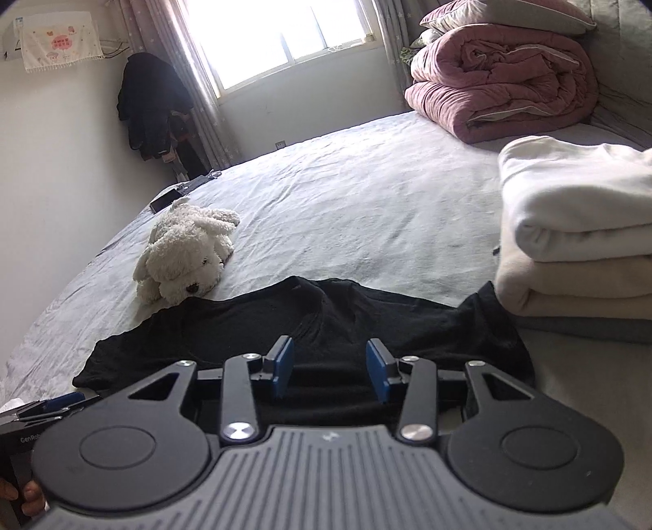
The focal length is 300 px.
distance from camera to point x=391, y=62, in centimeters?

Looks like 172.9 centimeters.

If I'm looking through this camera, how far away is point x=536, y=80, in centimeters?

53.2 centimeters.

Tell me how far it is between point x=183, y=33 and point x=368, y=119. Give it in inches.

roughly 69.1 inches

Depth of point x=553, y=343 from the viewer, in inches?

Close to 7.8 inches.

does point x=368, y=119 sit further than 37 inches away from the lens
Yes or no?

Yes

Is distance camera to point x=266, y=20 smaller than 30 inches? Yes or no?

No

